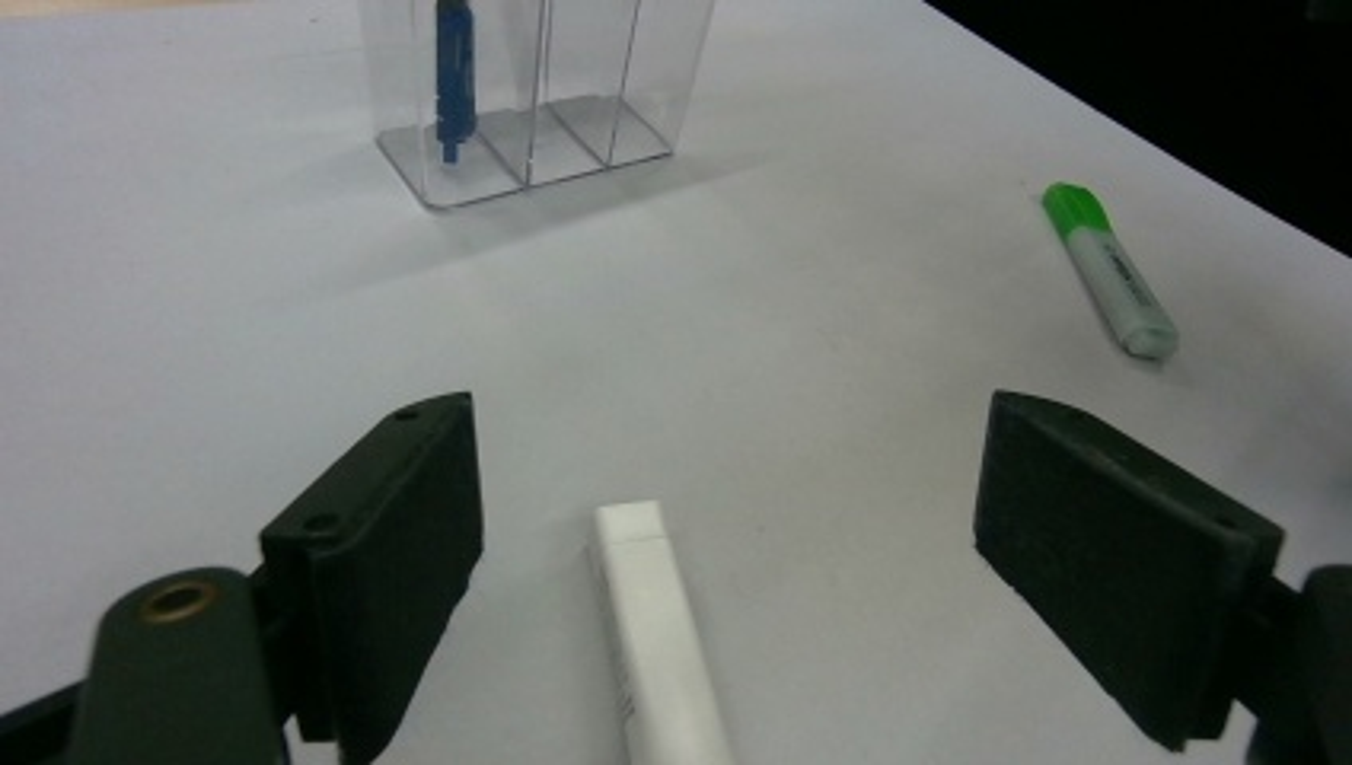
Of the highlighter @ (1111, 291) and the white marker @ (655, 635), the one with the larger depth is the highlighter.
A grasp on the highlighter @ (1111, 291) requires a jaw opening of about 3 centimeters.
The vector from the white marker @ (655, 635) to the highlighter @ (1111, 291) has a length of 28 centimeters.
